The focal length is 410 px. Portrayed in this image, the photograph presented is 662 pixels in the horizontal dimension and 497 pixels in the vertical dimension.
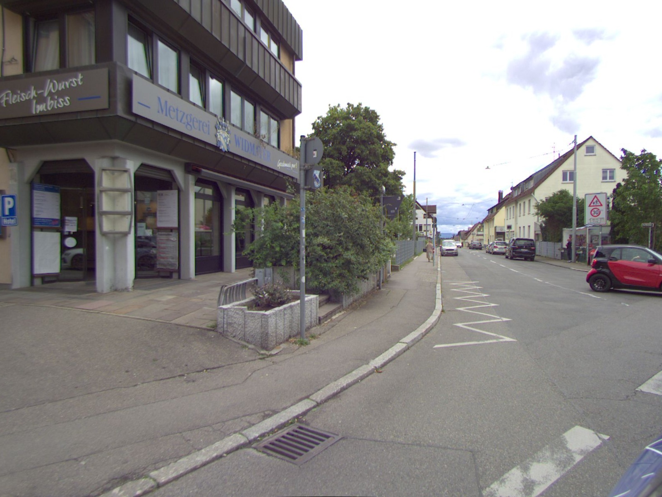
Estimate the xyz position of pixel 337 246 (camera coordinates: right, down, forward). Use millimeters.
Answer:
(144, -42, 9091)

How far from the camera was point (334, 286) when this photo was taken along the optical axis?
865 centimetres

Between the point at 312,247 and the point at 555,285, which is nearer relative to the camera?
the point at 312,247

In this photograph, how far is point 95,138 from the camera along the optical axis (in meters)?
7.43

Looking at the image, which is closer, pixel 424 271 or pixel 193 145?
pixel 193 145

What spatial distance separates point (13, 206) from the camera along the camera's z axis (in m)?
8.10

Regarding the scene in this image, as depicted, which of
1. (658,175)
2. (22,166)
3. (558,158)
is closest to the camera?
(22,166)

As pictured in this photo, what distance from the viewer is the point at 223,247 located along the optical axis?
11.6 meters

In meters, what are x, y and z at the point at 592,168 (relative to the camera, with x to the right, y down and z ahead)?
(27.39, -8.08, 43.13)

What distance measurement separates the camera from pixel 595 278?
1383 centimetres

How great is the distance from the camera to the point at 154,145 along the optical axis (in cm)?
821

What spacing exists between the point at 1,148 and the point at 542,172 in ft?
168

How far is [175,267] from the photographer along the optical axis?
9717mm

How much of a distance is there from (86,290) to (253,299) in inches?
137

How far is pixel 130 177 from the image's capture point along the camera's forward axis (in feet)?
31.3

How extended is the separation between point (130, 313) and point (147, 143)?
3.52 meters

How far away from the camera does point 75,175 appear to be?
355 inches

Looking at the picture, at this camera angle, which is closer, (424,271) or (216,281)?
(216,281)

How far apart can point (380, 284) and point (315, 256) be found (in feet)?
16.4

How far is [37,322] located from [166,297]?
1.95 metres

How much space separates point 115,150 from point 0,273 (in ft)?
12.6

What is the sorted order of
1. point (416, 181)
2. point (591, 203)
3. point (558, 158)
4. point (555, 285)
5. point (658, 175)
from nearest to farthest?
1. point (555, 285)
2. point (658, 175)
3. point (591, 203)
4. point (416, 181)
5. point (558, 158)

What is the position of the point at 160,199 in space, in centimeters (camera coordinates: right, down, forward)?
(-408, -113, 979)
